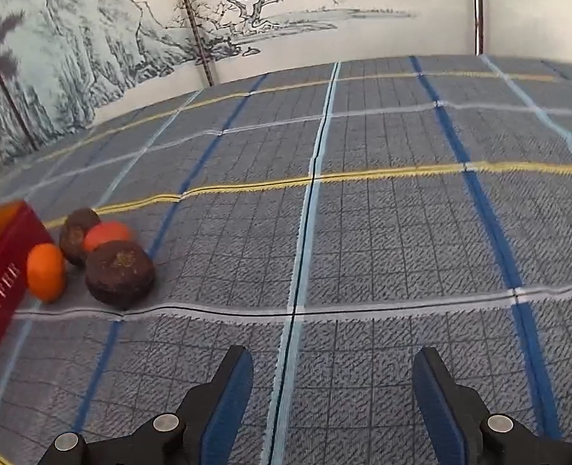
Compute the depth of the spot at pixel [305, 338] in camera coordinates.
About 14.9 cm
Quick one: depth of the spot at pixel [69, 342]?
About 18.1 cm
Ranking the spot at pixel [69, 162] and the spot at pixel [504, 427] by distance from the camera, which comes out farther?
The spot at pixel [69, 162]
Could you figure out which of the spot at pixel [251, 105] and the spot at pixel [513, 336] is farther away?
The spot at pixel [251, 105]
